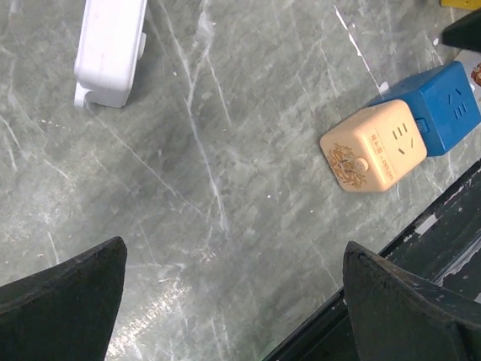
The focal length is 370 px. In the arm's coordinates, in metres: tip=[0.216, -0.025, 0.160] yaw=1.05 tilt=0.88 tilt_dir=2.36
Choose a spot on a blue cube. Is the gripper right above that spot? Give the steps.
Blue cube: pixel (437, 94)
Where the gripper would land: (184, 215)
Gap right in the image ≈ 0.190 m
Gap up in the image ≈ 0.100 m
Image right, in the arm's axes = (cos(yaw), sin(yaw)) = (cos(1.05), sin(1.05)) = (0.498, 0.867)
Image up, in the arm's axes = (-sin(yaw), cos(yaw)) = (-0.867, 0.498)
Move = gap right × image right + gap up × image up = 0.190 × (0.498, 0.867) + 0.100 × (-0.867, 0.498) = (0.008, 0.215) m
Target = tip + move = (0.216, -0.025) + (0.008, 0.215) = (0.224, 0.190) m
Length of the move = √(0.008² + 0.215²) = 0.215 m
Lined up (within 0.02 m)? 0.215 ≥ 0.02, so no
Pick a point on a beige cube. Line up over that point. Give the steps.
Beige cube: pixel (372, 147)
Where the gripper would land: (184, 215)
Gap right in the image ≈ 0.134 m
Gap up in the image ≈ 0.056 m
Image right, in the arm's axes = (cos(yaw), sin(yaw)) = (cos(1.05), sin(1.05)) = (0.498, 0.867)
Image up, in the arm's axes = (-sin(yaw), cos(yaw)) = (-0.867, 0.498)
Move = gap right × image right + gap up × image up = 0.134 × (0.498, 0.867) + 0.056 × (-0.867, 0.498) = (0.018, 0.144) m
Target = tip + move = (0.216, -0.025) + (0.018, 0.144) = (0.234, 0.119) m
Length of the move = √(0.018² + 0.144²) = 0.145 m
Already lined up (within 0.02 m)? 0.145 ≥ 0.02, so no
